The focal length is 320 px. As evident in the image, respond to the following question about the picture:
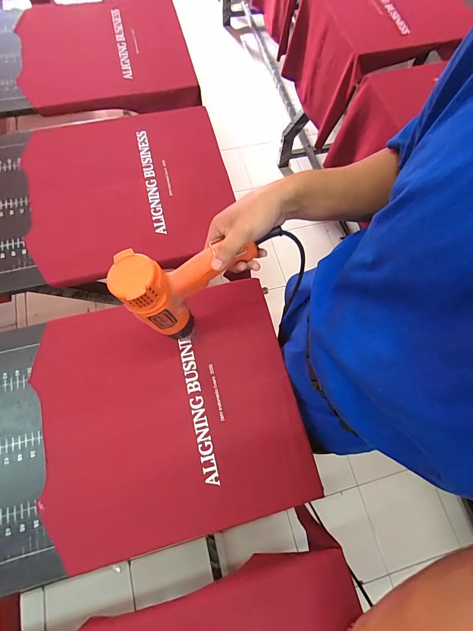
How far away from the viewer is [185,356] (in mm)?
573

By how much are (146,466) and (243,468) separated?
0.512 ft

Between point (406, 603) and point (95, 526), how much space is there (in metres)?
0.420

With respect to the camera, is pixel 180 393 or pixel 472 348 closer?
pixel 472 348

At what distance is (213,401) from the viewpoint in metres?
0.550

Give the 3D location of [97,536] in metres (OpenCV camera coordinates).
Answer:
(-0.208, 0.332, 0.474)

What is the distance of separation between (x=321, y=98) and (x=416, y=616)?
1.465 metres

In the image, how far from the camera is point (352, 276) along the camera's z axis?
14.29 inches

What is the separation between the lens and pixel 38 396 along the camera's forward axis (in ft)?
1.761

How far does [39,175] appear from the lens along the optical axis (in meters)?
0.698

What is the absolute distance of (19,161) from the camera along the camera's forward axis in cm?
70.2

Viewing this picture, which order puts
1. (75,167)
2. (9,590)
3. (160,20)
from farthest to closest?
(160,20)
(75,167)
(9,590)

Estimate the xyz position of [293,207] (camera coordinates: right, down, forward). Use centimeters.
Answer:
(7.2, -13.5, 39.7)

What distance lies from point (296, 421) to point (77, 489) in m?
0.365

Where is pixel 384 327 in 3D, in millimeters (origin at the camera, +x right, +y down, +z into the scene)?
(148, 12, 318)

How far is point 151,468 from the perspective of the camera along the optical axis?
1.654ft

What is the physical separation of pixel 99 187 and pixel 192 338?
1.369 ft

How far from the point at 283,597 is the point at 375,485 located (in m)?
1.056

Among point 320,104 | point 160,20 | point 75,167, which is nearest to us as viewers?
point 75,167

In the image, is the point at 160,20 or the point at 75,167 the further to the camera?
the point at 160,20

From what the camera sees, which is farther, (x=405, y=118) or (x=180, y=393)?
(x=405, y=118)

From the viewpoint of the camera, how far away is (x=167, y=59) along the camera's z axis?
0.934 m

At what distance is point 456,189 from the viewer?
23.1 cm
